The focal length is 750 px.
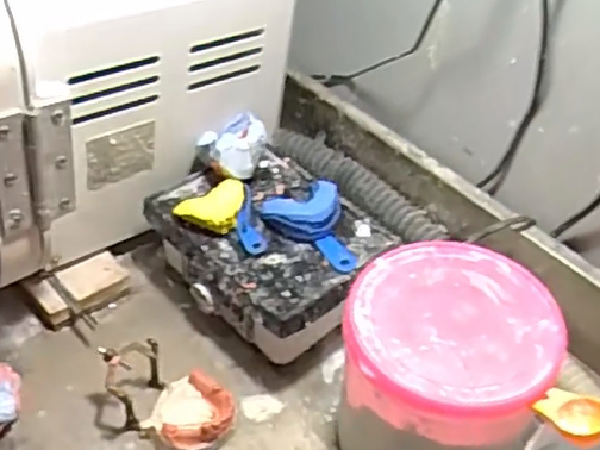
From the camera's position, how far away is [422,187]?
79.6cm

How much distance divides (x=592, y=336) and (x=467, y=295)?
0.21 metres

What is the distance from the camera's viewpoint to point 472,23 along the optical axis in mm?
694

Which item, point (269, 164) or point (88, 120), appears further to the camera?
point (269, 164)

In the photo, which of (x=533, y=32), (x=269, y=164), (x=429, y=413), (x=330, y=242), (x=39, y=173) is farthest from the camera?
(x=269, y=164)

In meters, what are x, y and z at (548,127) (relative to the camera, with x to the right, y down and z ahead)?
(0.226, -0.088, 0.683)

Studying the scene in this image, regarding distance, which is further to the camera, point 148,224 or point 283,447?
point 148,224

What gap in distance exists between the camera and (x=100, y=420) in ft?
2.16

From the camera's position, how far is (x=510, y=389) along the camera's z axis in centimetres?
51.1

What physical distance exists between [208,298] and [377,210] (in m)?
0.21

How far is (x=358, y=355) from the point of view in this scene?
53.1 cm

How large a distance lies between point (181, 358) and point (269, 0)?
344 millimetres

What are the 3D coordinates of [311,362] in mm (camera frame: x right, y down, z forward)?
(11, 130, 714)

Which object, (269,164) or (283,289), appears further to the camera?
(269,164)

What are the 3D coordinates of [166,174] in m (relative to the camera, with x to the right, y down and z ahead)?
(-0.130, -0.049, 0.734)

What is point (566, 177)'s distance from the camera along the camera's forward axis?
0.69 meters

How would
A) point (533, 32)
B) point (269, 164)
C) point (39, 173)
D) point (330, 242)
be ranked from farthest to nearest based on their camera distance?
point (269, 164), point (330, 242), point (533, 32), point (39, 173)

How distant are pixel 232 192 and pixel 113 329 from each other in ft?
0.58

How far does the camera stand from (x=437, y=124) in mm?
772

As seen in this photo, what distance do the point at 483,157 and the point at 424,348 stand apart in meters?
0.28

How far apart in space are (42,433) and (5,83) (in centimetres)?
30.3

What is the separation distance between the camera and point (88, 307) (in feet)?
2.38

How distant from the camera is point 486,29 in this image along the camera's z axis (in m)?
0.69
